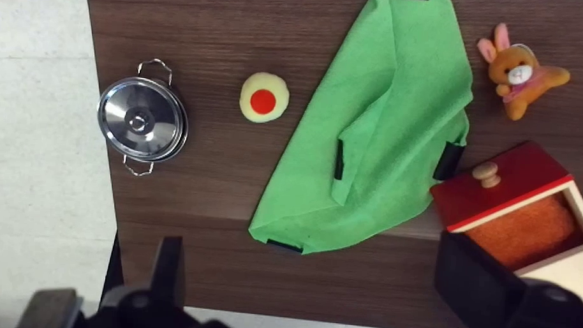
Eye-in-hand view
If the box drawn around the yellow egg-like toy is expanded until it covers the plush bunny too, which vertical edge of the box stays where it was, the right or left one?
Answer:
Left.
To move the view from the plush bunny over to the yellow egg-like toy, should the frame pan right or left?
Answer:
Left.
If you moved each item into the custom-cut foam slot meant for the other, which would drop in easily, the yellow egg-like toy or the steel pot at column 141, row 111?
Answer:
The yellow egg-like toy.
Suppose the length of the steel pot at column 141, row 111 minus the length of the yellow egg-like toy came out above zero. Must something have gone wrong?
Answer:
No.
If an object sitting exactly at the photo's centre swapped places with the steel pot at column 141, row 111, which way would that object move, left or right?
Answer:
Left.
